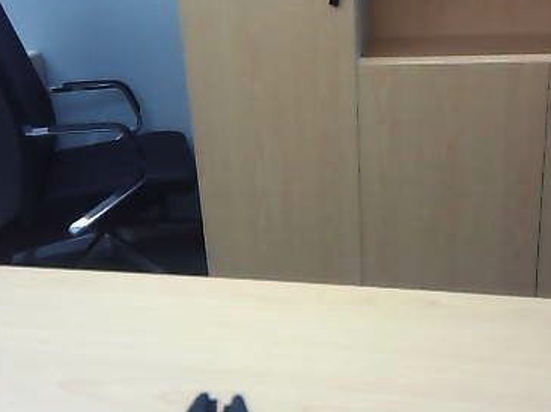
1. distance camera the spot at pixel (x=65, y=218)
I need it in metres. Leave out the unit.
2.289
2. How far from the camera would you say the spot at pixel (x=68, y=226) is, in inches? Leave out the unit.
89.8
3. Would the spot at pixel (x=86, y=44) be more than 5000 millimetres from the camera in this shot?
no
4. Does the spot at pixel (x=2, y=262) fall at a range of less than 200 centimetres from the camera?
no
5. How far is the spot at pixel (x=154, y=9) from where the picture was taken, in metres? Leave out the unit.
2.517
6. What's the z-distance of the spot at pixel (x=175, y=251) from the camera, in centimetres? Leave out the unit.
252.6
